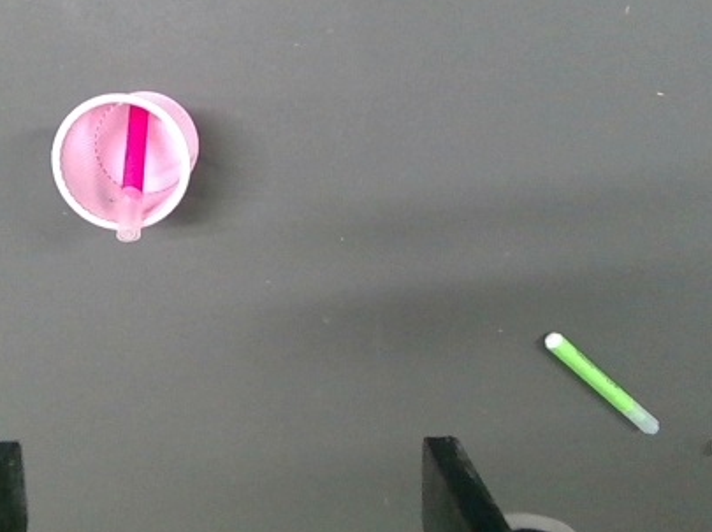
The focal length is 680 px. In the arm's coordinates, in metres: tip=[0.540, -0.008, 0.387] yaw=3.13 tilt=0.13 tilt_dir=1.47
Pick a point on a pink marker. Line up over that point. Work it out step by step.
Pink marker: pixel (129, 232)
Spot straight below the gripper: (261, 200)
Gap right in the picture: about -0.086 m
Gap up in the picture: about -0.003 m
Picture right, in the arm's axes = (cos(yaw), sin(yaw)) = (cos(3.13), sin(3.13)) = (-1.000, 0.012)
Picture up, in the arm's axes = (-sin(yaw), cos(yaw)) = (-0.012, -1.000)
Move = gap right * picture right + gap up * picture up = -0.086 * (-1.000, 0.012) + (-0.003) * (-0.012, -1.000) = (0.086, 0.002) m
Target = tip + move = (0.540, -0.008) + (0.086, 0.002) = (0.626, -0.006) m
Length of the move = sqrt(0.086^2 + 0.002^2) = 0.086 m
Lined up already (within 0.02 m)? 0.086 >= 0.02, so no
